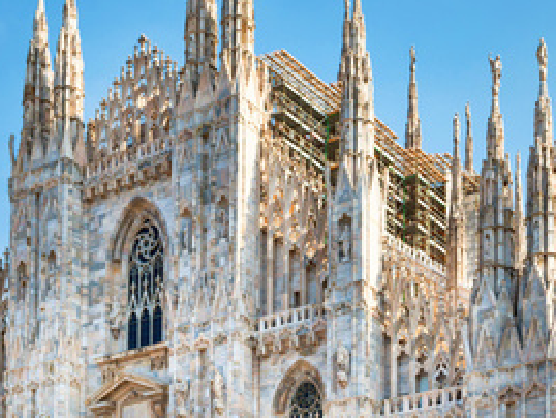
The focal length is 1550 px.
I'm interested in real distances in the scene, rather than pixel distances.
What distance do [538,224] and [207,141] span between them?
13.6m

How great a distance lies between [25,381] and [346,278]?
557 inches

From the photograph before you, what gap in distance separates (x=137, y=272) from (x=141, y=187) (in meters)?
3.03

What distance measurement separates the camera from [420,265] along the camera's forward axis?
56.7m

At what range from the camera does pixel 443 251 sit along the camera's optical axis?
62.7m

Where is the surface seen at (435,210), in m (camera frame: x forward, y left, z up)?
(65.50, -6.64, -0.03)

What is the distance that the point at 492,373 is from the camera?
1730 inches

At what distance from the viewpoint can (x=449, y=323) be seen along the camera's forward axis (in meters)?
48.5

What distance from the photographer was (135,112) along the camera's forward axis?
2264 inches

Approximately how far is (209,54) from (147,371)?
1119 centimetres

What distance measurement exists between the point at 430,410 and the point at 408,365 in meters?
2.09

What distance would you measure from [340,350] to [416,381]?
2550mm

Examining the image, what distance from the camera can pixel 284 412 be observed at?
50357mm

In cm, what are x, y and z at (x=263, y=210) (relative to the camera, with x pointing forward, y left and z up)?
(5234, 48, -4)

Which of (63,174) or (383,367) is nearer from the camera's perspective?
(383,367)

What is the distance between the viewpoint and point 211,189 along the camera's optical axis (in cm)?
5293

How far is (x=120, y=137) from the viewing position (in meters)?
57.6

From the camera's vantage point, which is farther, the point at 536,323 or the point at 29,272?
the point at 29,272

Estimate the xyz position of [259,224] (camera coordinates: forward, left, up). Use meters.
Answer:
(52.32, 0.62, -0.52)

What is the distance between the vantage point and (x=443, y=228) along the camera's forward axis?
2565 inches

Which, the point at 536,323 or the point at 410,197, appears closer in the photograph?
the point at 536,323
